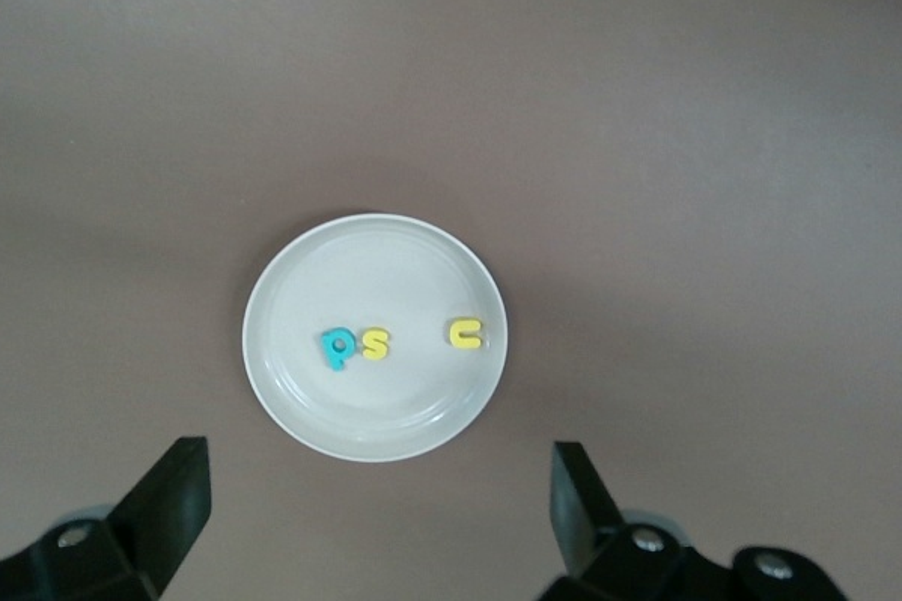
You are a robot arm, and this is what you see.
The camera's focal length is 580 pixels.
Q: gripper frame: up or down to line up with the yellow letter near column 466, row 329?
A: down
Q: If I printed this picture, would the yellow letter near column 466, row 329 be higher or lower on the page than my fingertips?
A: higher
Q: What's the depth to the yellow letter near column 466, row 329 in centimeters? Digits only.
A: 45.3
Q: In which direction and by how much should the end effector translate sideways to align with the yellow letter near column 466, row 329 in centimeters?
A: right: 4.6
